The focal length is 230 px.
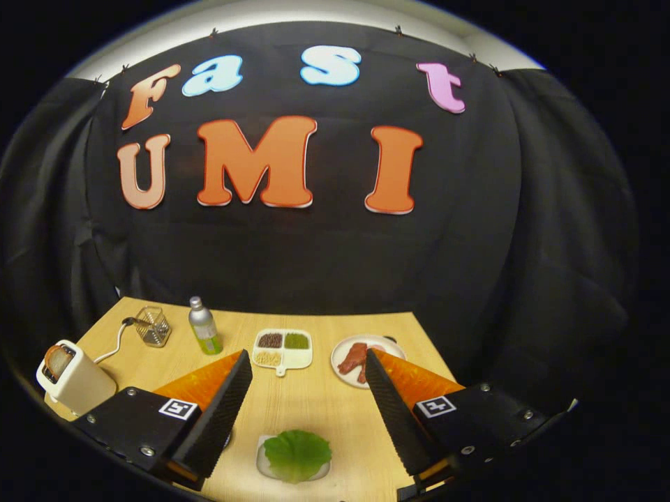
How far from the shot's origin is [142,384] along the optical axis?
0.29m

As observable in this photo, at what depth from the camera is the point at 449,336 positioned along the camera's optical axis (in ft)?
2.80

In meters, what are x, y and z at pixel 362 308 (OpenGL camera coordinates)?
(0.102, -0.236, -0.797)

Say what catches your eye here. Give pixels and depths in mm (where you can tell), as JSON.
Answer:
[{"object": "wooden table", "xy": [303, 404], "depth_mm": 367}, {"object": "small wire basket", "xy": [153, 327]}, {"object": "white plate", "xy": [348, 378], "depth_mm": 438}, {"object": "white divided dish", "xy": [283, 348], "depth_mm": 525}, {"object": "green label", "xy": [203, 325], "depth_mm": 435}, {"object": "green leaf", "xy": [297, 454]}]

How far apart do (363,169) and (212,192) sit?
461 mm

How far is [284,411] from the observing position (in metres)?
0.34

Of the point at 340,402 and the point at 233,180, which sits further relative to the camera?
the point at 233,180

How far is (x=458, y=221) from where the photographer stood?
2.271 ft

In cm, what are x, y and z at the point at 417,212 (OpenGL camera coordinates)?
(26.0, 13.9, -67.7)

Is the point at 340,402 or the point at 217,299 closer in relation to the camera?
the point at 340,402

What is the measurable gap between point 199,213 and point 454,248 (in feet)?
2.83

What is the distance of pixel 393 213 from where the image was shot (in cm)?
67.3

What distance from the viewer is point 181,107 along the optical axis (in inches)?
19.03

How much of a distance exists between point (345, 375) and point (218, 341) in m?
0.32

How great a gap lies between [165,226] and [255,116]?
52.8cm

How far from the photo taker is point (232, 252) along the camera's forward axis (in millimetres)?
700

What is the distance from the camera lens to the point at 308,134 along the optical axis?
22.36 inches

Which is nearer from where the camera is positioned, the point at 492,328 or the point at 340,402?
the point at 340,402
